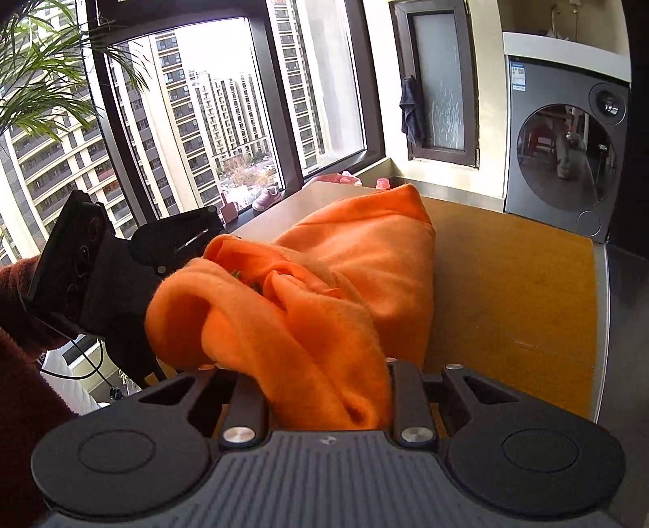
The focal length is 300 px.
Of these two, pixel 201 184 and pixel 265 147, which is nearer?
pixel 201 184

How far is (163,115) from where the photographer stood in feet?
2.885

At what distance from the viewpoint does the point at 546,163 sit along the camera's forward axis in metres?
1.067

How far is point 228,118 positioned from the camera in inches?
43.00

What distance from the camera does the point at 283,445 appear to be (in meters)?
0.056

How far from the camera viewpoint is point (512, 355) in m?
0.251

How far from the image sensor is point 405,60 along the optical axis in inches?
50.83

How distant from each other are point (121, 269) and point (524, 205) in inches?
63.51

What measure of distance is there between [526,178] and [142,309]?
5.130ft

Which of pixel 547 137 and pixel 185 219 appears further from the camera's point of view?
pixel 547 137

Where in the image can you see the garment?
[325,293]

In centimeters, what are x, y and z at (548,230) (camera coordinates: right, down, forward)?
(35.2, -7.5, 38.9)

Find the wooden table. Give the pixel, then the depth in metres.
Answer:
(511,284), 0.322 metres

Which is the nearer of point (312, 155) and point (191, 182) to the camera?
point (191, 182)

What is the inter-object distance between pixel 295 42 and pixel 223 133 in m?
0.807

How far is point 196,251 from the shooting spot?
0.803ft

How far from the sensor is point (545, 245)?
14.31 inches

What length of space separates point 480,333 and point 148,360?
0.306 m

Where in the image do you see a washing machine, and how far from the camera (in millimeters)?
(568,146), 936 millimeters

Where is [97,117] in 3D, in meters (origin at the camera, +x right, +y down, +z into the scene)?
(-0.752, -0.517, 0.662)
